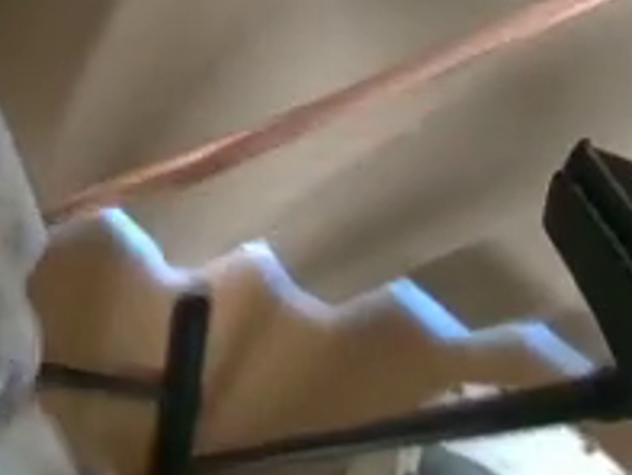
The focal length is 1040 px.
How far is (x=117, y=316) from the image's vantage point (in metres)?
1.073

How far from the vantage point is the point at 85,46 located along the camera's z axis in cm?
74.8

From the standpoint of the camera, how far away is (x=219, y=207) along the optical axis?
1.024 meters

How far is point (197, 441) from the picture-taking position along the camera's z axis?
1122mm

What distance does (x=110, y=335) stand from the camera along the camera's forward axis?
1068 millimetres

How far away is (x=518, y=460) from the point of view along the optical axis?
897 millimetres

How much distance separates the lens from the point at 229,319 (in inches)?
45.66

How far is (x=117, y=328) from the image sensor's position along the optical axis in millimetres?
1072
